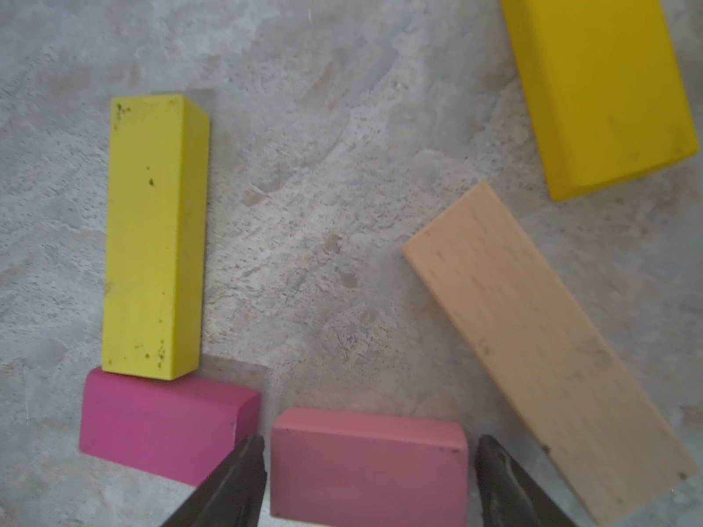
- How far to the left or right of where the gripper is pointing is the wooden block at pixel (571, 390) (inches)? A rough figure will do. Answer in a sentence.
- I need to move sideways to line up with the wooden block at pixel (571, 390), and the move is 2 in to the right.
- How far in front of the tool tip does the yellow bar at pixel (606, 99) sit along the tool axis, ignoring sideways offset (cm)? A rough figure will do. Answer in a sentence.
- Along the tool axis, the yellow bar at pixel (606, 99) sits beyond the tool tip by 3 cm.
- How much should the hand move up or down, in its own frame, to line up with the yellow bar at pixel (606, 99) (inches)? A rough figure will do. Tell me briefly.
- It's 4 in up.
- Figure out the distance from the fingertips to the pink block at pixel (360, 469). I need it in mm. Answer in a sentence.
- Distance from the claw tips to the pink block at pixel (360, 469) is estimated at 9 mm.
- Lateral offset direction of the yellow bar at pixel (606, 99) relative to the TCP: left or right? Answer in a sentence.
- The yellow bar at pixel (606, 99) is positioned to the gripper's right.
